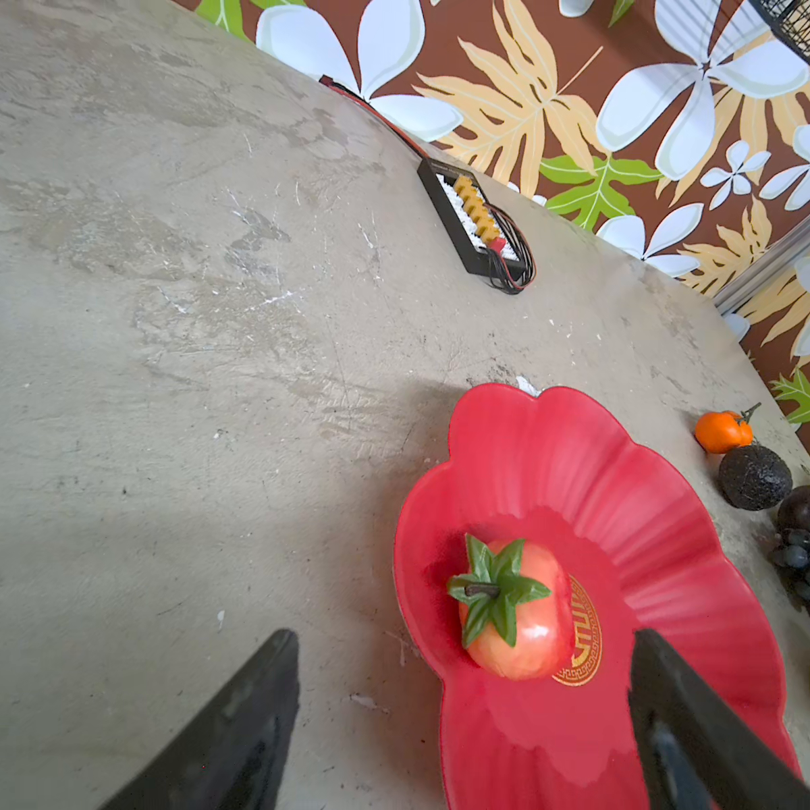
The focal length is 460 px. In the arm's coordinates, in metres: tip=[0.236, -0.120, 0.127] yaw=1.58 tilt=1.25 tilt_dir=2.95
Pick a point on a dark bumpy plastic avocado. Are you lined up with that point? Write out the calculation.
Dark bumpy plastic avocado: pixel (754, 470)
Going straight down, the gripper lands at: (290, 743)
Offset right in the picture ≈ 0.362 m
Offset up in the picture ≈ 0.209 m
Picture right, in the arm's axes = (cos(yaw), sin(yaw)) = (cos(1.58), sin(1.58)) = (-0.009, 1.000)
Picture up, in the arm's axes = (-sin(yaw), cos(yaw)) = (-1.000, -0.009)
Move = offset right × picture right + offset up × picture up = 0.362 × (-0.009, 1.000) + 0.209 × (-1.000, -0.009) = (-0.212, 0.360) m
New position = tip + move = (0.236, -0.120) + (-0.212, 0.360) = (0.024, 0.240) m
Length of the move = √((-0.212)² + 0.360²) = 0.418 m
Lined up (within 0.02 m)? 0.418 ≥ 0.02, so no
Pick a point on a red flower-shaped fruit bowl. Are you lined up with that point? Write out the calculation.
Red flower-shaped fruit bowl: pixel (547, 476)
Going straight down, the gripper lands at: (290, 743)
Offset right in the picture ≈ 0.130 m
Offset up in the picture ≈ 0.142 m
Picture right, in the arm's axes = (cos(yaw), sin(yaw)) = (cos(1.58), sin(1.58)) = (-0.009, 1.000)
Picture up, in the arm's axes = (-sin(yaw), cos(yaw)) = (-1.000, -0.009)
Move = offset right × picture right + offset up × picture up = 0.130 × (-0.009, 1.000) + 0.142 × (-1.000, -0.009) = (-0.143, 0.129) m
New position = tip + move = (0.236, -0.120) + (-0.143, 0.129) = (0.093, 0.009) m
Length of the move = √((-0.143)² + 0.129²) = 0.193 m
Lined up (within 0.02 m)? 0.193 ≥ 0.02, so no
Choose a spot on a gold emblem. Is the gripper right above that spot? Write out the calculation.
Gold emblem: pixel (587, 653)
Going straight down, the gripper lands at: (290, 743)
Offset right in the picture ≈ 0.157 m
Offset up in the picture ≈ 0.048 m
Picture right, in the arm's axes = (cos(yaw), sin(yaw)) = (cos(1.58), sin(1.58)) = (-0.009, 1.000)
Picture up, in the arm's axes = (-sin(yaw), cos(yaw)) = (-1.000, -0.009)
Move = offset right × picture right + offset up × picture up = 0.157 × (-0.009, 1.000) + 0.048 × (-1.000, -0.009) = (-0.049, 0.157) m
New position = tip + move = (0.236, -0.120) + (-0.049, 0.157) = (0.187, 0.037) m
Length of the move = √((-0.049)² + 0.157²) = 0.164 m
Lined up (within 0.02 m)? 0.164 ≥ 0.02, so no
